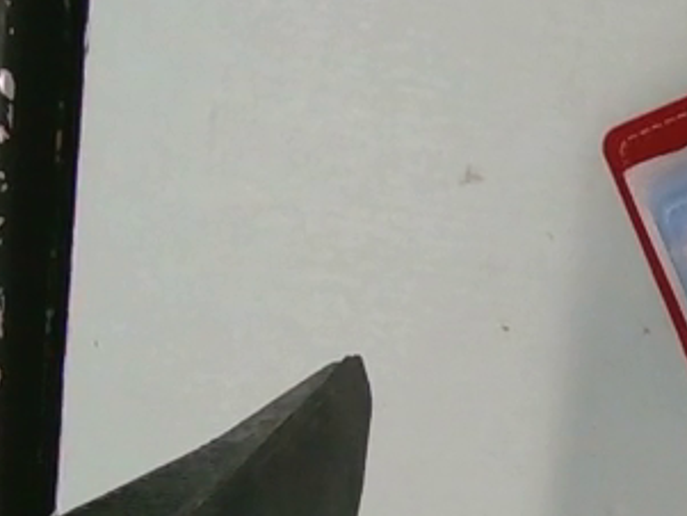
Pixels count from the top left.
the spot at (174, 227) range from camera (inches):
9
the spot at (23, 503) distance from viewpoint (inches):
10
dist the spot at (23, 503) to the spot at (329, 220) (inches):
4
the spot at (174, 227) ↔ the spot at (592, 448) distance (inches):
4
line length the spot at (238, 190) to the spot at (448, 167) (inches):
2
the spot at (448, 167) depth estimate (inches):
9
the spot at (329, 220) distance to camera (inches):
9
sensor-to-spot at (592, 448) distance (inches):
9
